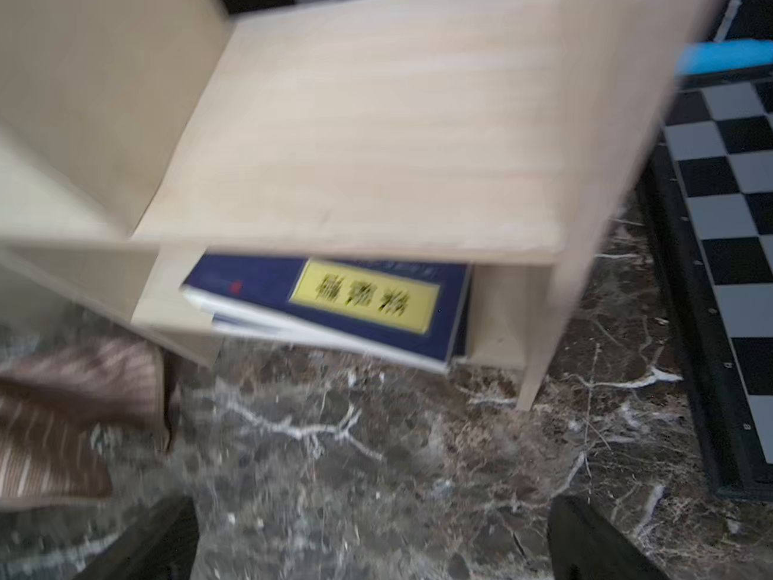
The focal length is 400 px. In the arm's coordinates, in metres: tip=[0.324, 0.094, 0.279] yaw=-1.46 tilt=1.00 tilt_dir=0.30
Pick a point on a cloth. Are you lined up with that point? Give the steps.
Cloth: pixel (31, 429)
Spot straight below the gripper: (459, 521)
Error right in the picture: about -0.301 m
Error up in the picture: about 0.052 m
Picture right, in the arm's axes = (cos(yaw), sin(yaw)) = (cos(-1.46), sin(-1.46)) = (0.111, -0.994)
Picture up, in the arm's axes = (-sin(yaw), cos(yaw)) = (0.994, 0.111)
Move = error right * picture right + error up * picture up = -0.301 * (0.111, -0.994) + 0.052 * (0.994, 0.111) = (0.018, 0.305) m
Target = tip + move = (0.324, 0.094) + (0.018, 0.305) = (0.342, 0.399) m
Distance to move = sqrt(0.018^2 + 0.305^2) = 0.306 m
Lined up (within 0.02 m)? 0.306 >= 0.02, so no
